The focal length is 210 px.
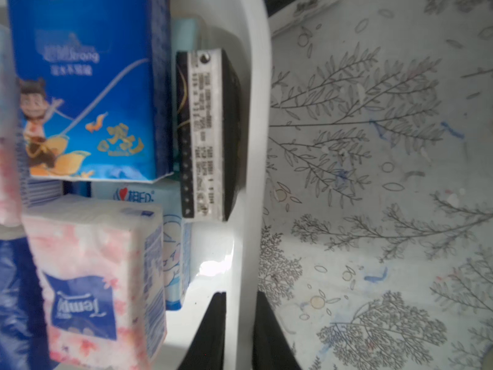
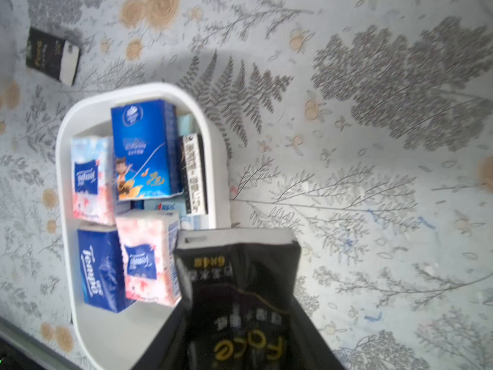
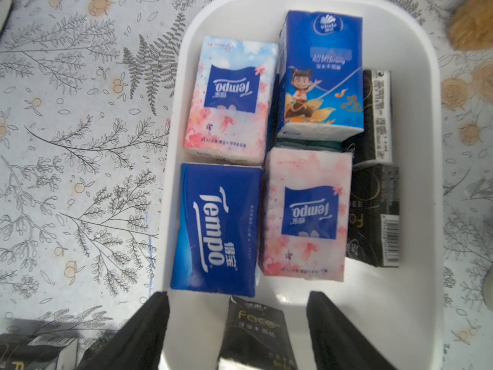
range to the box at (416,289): 13.4 cm
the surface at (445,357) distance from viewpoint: 18.2 cm
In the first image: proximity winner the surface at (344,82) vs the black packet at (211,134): The black packet at (211,134)
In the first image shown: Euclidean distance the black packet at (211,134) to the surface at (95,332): 9.6 cm
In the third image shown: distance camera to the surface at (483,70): 20.8 cm
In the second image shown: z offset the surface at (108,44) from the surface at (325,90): 5.7 cm
